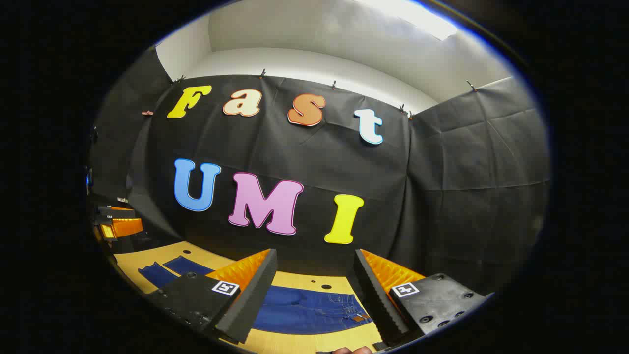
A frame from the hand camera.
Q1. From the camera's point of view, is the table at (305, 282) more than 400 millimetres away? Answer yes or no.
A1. yes

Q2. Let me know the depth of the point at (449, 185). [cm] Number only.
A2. 52.6

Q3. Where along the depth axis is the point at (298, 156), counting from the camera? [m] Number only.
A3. 0.725

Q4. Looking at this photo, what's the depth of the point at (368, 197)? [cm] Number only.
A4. 74.4

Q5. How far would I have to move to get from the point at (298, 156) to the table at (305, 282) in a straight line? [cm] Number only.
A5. 72.4

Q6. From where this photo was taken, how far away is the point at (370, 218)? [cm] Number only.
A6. 73.9

